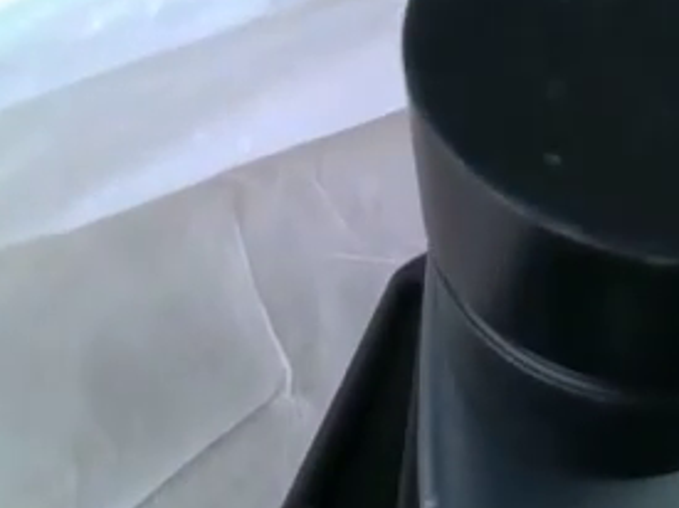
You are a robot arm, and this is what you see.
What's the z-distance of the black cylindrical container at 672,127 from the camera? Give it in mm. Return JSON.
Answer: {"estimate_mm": 45}
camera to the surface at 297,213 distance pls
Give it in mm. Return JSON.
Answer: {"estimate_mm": 209}
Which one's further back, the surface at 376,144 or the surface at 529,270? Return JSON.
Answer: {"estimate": "surface at 376,144"}
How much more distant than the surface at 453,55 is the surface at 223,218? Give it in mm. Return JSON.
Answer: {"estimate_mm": 164}
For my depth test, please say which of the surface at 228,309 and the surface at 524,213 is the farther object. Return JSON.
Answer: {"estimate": "surface at 228,309"}
